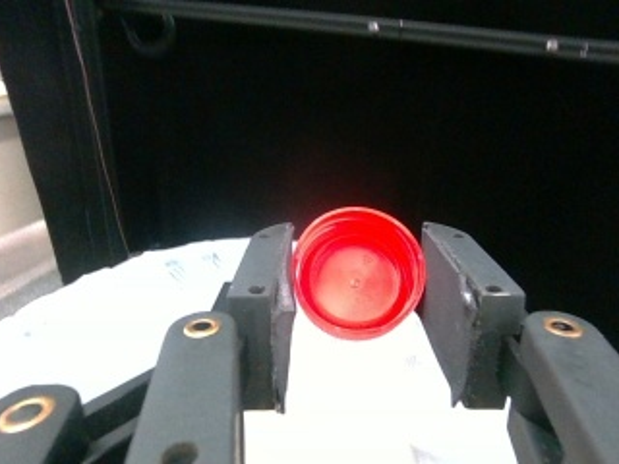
The distance from the camera to the spot at pixel (111,223) comes out to 5.2 feet.
Of the spot at pixel (169,213) and the spot at pixel (277,128), the shallower in depth is the spot at pixel (277,128).
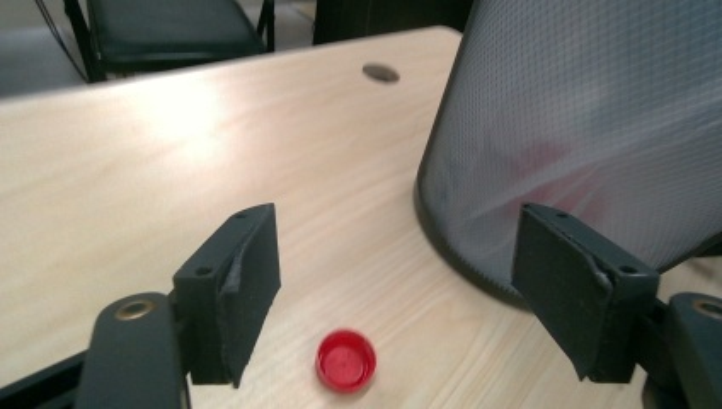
The distance from the camera to the bin seen at (588,128) comes out to 0.6 feet.
Of the spot at pixel (509,368) and the spot at pixel (613,258), the shallower in depth is the spot at pixel (613,258).
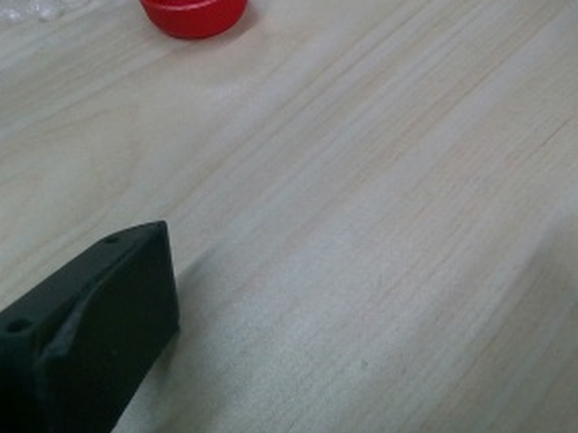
The distance from the camera to the spot at pixel (472,346) comes out to 0.3 feet.
